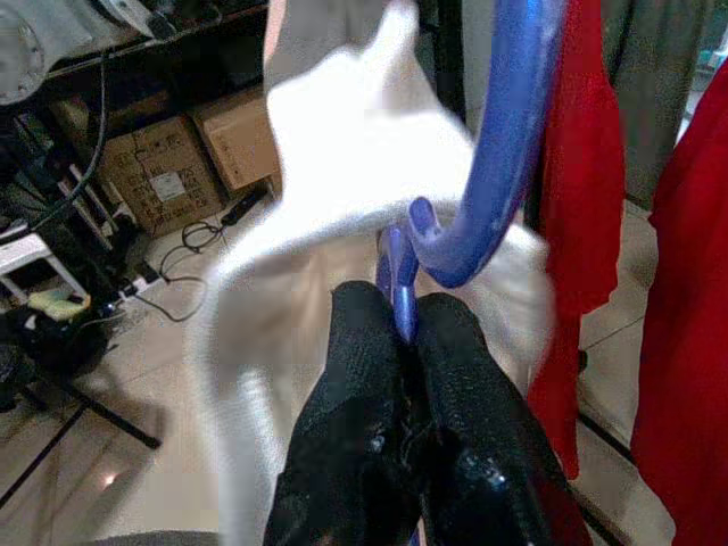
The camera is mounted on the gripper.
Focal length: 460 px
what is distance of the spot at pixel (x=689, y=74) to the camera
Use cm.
91.3 cm
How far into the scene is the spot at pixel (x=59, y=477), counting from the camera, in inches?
41.8 in
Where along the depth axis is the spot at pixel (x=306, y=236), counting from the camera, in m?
0.094 m
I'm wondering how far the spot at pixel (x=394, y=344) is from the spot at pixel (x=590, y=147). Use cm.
32.8 cm
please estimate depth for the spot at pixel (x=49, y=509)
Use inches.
39.3 in
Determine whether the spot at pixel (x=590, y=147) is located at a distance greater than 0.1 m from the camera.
yes
